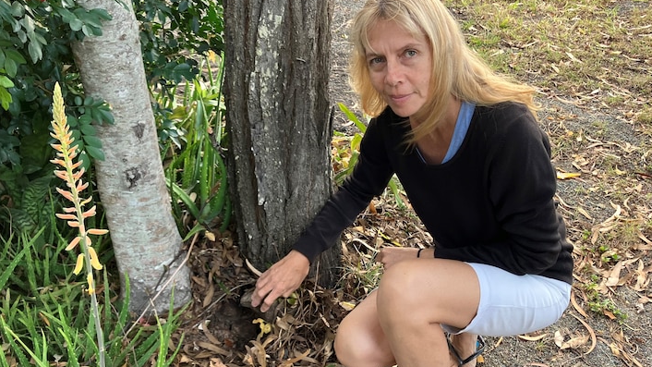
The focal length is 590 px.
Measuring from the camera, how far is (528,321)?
2007mm

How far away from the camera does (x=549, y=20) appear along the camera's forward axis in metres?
5.34

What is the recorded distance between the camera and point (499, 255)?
1.96 meters

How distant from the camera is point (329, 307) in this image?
2424mm

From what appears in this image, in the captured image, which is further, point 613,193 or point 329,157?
point 613,193

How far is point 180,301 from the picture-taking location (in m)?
2.30

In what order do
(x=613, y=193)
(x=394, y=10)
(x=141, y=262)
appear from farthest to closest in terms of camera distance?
(x=613, y=193) → (x=141, y=262) → (x=394, y=10)

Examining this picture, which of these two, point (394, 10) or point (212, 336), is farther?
point (212, 336)

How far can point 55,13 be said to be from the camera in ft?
5.39

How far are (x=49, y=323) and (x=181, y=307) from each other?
1.56 ft

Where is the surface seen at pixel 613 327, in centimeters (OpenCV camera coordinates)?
(128, 64, 262)

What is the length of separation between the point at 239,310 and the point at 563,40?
3.95m

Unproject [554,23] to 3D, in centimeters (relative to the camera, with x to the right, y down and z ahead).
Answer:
(205, -143, 529)

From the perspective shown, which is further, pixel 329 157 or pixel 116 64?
pixel 329 157

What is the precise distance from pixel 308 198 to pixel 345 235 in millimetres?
551

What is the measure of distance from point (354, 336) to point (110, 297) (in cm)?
93

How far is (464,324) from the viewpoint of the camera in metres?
1.99

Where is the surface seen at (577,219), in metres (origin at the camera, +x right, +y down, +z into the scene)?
(1.38, 0.20, 3.24)

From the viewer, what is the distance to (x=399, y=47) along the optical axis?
183 centimetres

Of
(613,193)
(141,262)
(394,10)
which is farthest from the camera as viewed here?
(613,193)

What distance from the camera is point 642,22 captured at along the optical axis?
5316 mm

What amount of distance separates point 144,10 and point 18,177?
29.8 inches

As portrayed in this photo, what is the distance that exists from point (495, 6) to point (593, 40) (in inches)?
39.3
